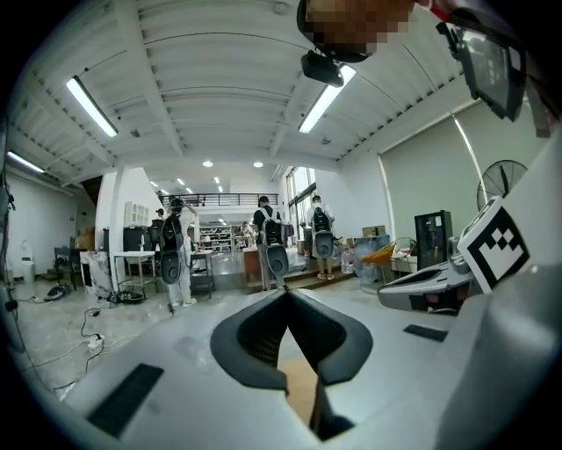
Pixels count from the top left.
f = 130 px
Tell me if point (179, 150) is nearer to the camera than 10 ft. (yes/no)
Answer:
yes
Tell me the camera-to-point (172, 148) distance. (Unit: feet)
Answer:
Point (172, 148) sits about 6.3 ft away.
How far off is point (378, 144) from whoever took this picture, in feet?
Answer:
Its depth is about 6.8 ft.
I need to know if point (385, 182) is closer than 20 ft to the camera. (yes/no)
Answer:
yes
